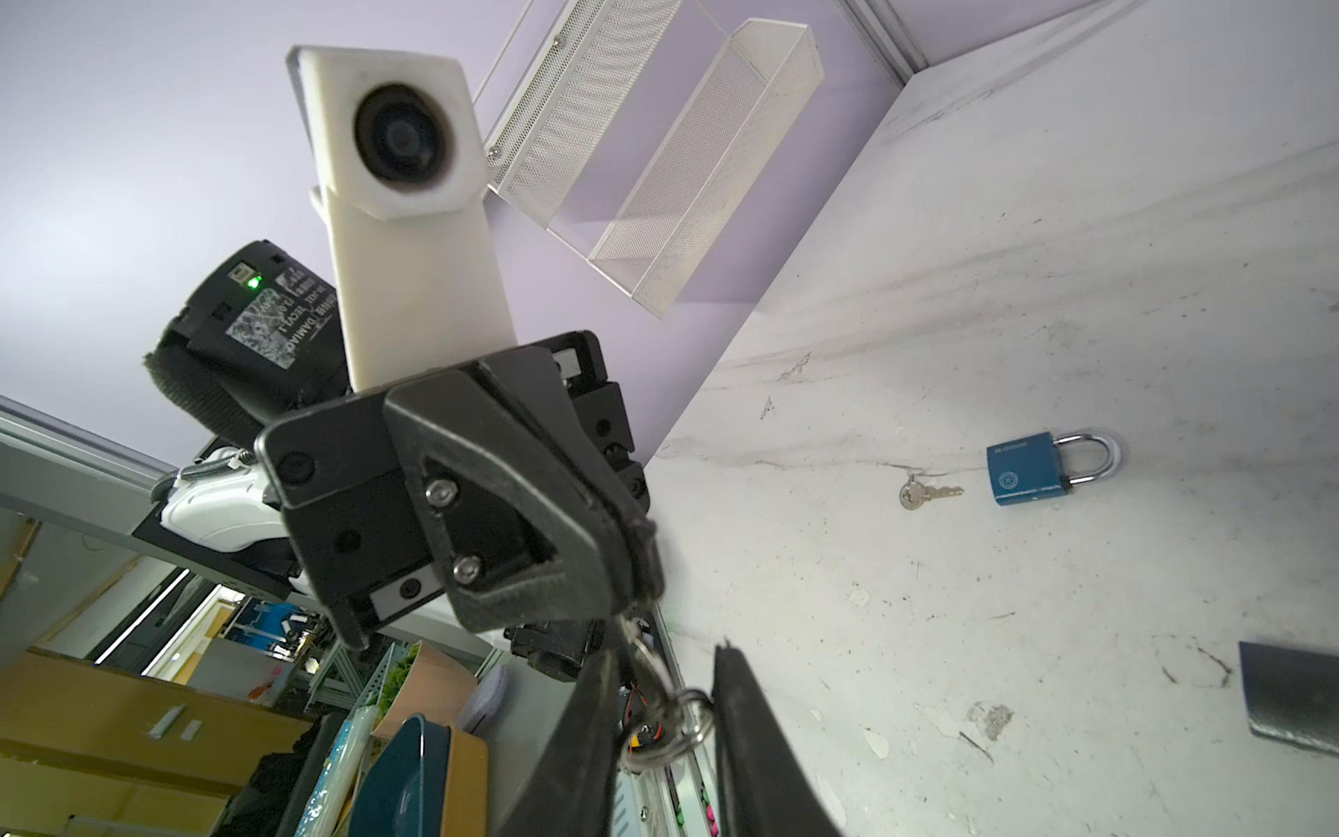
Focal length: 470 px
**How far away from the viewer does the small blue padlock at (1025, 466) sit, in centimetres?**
approximately 28.2 centimetres

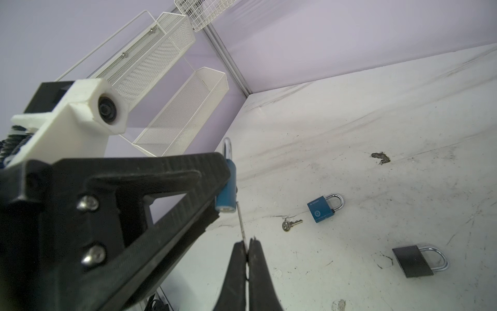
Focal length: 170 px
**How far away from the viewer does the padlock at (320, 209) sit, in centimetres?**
approximately 32.5 centimetres

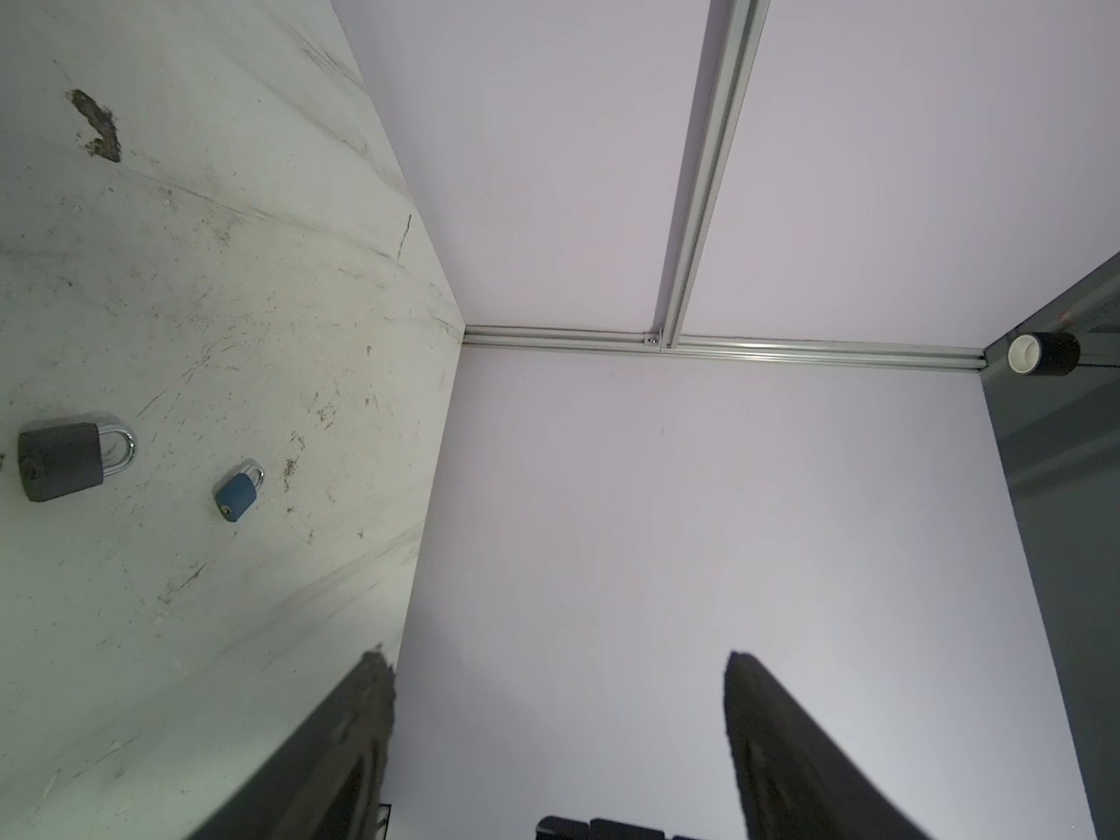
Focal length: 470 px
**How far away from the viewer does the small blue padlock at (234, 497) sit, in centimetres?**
approximately 35.0 centimetres

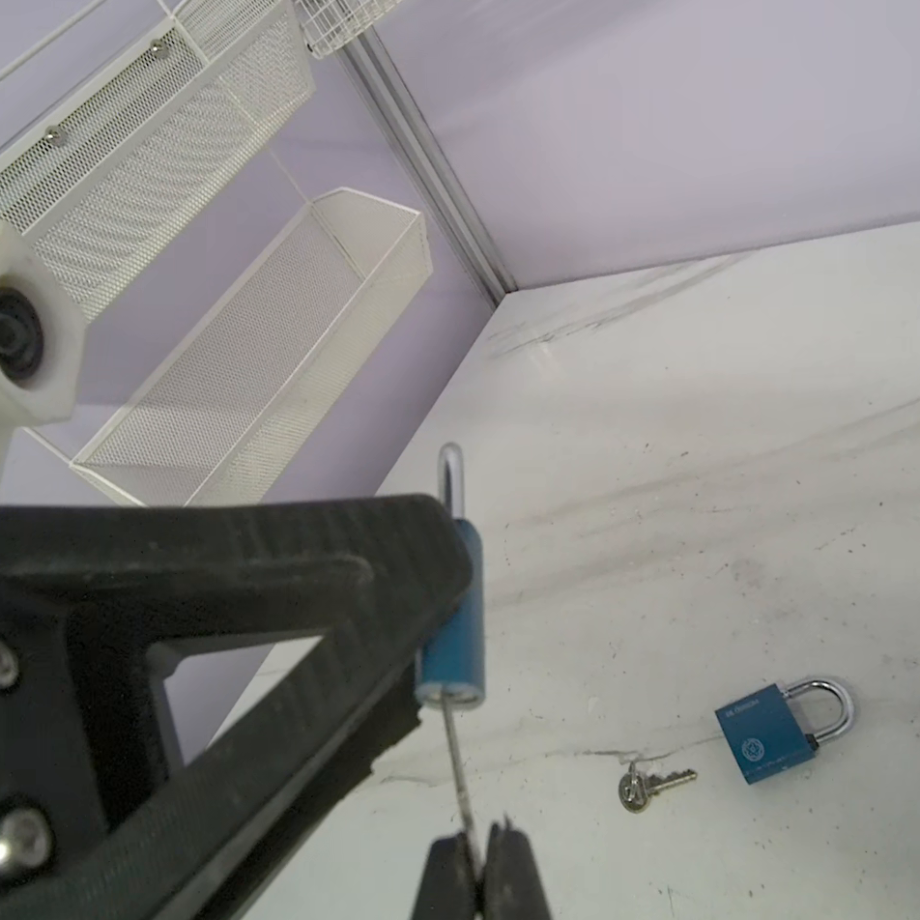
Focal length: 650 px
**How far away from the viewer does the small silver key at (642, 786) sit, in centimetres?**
approximately 35.4 centimetres

